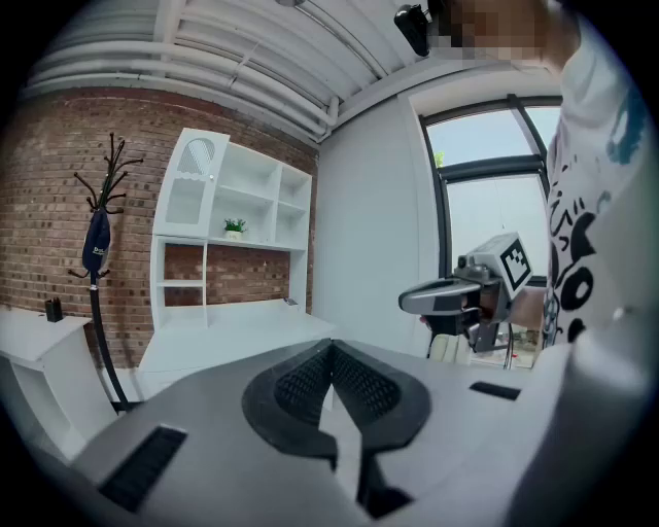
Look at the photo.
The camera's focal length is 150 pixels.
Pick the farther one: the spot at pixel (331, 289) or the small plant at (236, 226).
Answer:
The spot at pixel (331, 289), by depth.
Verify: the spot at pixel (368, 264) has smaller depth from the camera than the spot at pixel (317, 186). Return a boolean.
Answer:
True
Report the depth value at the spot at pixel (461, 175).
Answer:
The spot at pixel (461, 175) sits about 910 millimeters away.
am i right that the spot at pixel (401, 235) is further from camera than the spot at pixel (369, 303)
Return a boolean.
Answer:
False
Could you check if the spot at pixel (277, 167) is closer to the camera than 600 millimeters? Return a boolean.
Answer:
False
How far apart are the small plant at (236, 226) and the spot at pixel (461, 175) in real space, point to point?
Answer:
They're about 1744 millimeters apart.
